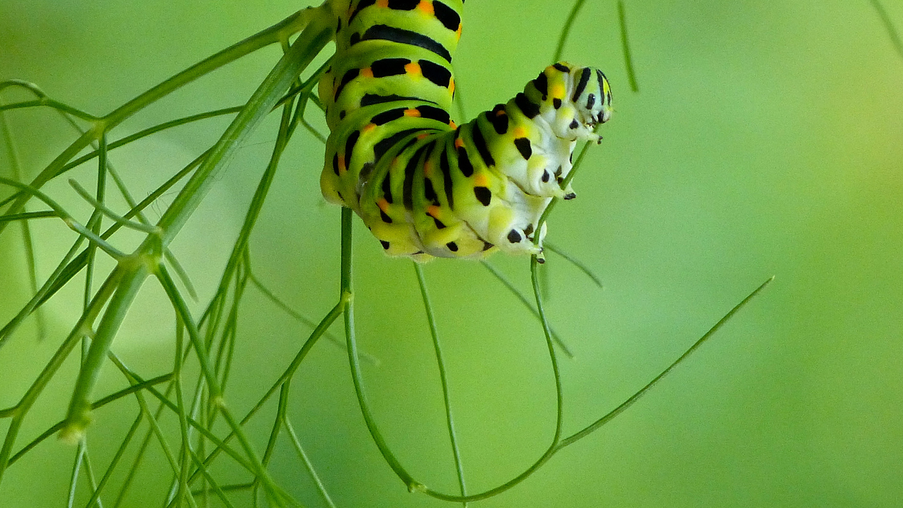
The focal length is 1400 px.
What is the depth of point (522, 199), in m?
0.07
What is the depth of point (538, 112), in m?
0.07
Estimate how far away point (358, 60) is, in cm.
8.2
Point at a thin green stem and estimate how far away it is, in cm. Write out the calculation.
Pixel: (442, 376)
Edges: (415, 262), (465, 504)
Size in pixels = √((465 - 415)² + (504 - 262)²) = 247 px
Real size ≈ 1.6 cm
Distance = focal length · real size / size in pixels = 1400 · 1.6 / 247 = 9.1 cm
